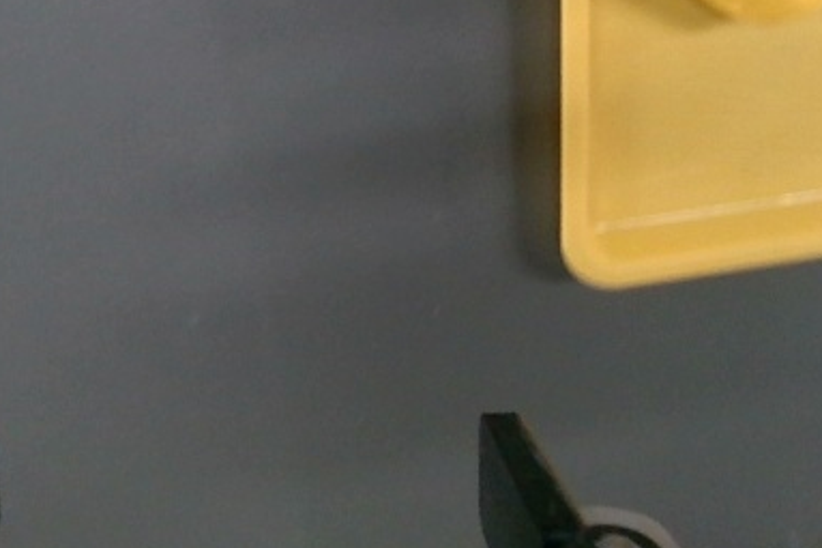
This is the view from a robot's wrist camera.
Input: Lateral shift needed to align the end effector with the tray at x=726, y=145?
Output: About 0.264m right, I think.
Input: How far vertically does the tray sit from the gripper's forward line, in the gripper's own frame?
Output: Around 0.040m up, I think.
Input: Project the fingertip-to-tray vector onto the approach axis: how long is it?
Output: Still 0.326m.
